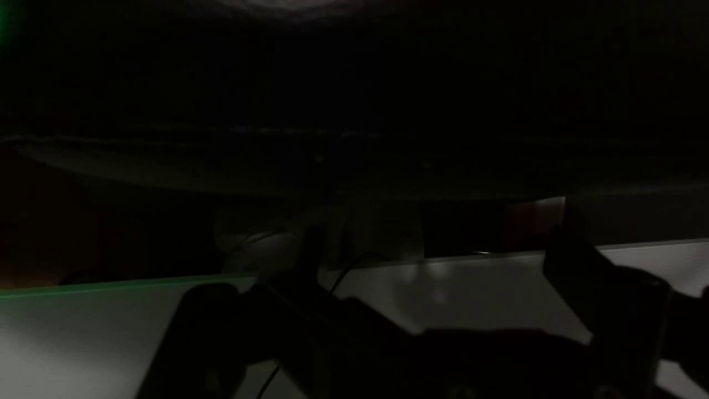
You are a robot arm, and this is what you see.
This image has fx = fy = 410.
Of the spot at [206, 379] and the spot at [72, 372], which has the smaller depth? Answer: The spot at [206, 379].
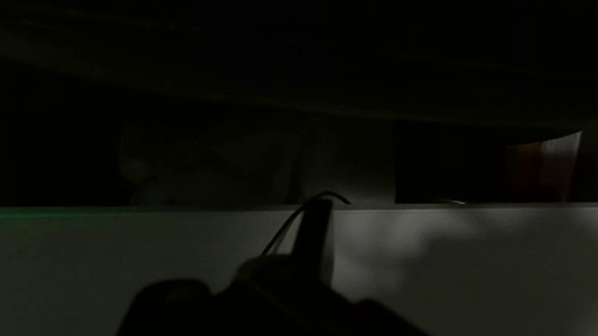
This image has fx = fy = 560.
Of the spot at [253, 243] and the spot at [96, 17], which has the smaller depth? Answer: The spot at [96, 17].
